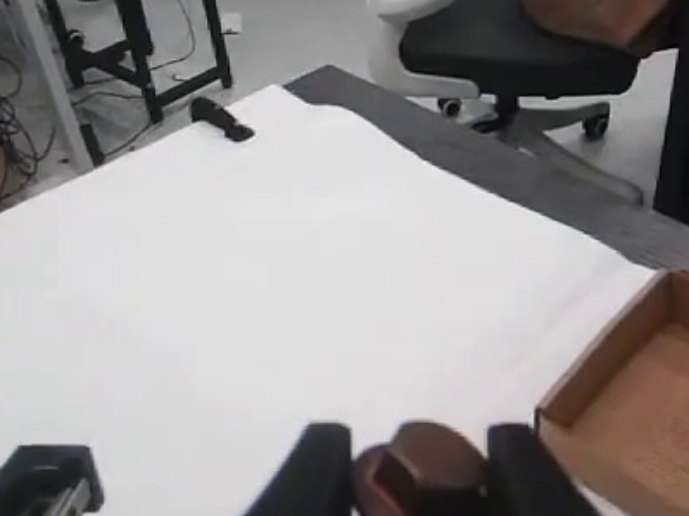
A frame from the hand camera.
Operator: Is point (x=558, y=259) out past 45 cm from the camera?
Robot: yes
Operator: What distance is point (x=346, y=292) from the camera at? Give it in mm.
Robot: 609 mm
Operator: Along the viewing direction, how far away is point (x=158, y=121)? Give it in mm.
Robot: 2405 mm
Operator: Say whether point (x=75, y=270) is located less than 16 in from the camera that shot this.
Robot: no
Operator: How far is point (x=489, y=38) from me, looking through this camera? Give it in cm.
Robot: 158.8 cm
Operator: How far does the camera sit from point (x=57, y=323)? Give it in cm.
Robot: 61.3 cm
